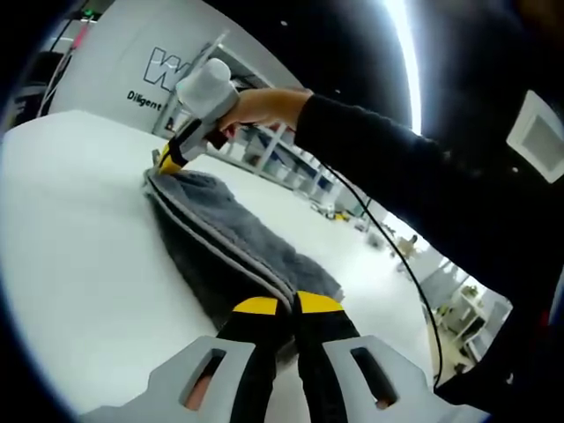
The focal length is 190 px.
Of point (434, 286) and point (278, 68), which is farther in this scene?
point (278, 68)

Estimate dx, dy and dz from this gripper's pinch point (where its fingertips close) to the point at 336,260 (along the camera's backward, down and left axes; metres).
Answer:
(-0.302, 0.069, -0.125)

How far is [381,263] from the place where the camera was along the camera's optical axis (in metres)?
0.699

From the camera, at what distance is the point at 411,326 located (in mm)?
250

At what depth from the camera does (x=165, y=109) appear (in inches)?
72.11

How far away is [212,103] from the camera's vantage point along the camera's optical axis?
19.3 cm

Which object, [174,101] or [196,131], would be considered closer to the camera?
[196,131]

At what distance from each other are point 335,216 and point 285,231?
0.731 metres

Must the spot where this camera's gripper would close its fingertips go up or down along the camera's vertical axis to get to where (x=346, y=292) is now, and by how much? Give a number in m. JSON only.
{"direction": "down", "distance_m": 0.088}

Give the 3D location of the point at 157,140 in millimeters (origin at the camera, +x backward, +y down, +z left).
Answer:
(-633, -306, 558)

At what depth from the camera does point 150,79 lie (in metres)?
1.439

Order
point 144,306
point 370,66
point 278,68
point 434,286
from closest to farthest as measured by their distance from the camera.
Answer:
point 144,306 → point 434,286 → point 370,66 → point 278,68

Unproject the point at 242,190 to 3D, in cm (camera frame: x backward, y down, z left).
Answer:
(-60.8, -6.6, 14.1)

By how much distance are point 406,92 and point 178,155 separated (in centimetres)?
306.7

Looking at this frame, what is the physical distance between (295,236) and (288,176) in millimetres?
3113

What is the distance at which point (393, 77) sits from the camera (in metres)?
1.768

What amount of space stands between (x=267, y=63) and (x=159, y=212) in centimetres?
330.0

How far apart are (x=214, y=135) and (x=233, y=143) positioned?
252.7cm

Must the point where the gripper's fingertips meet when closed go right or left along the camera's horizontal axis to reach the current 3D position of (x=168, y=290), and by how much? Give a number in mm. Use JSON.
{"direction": "left", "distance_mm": 90}

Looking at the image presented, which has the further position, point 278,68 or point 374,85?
point 278,68

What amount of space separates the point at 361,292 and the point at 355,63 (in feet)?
9.612

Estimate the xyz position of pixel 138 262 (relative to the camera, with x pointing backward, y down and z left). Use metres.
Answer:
(-0.119, 0.044, 0.125)

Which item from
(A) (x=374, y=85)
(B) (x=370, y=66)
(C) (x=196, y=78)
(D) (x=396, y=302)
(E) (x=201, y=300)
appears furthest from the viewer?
(A) (x=374, y=85)

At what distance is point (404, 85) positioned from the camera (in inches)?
70.24

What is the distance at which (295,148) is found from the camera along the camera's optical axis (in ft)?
9.962

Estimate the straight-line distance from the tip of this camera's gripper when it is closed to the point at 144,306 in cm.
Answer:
10.2

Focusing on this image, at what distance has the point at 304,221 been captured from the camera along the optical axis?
674mm
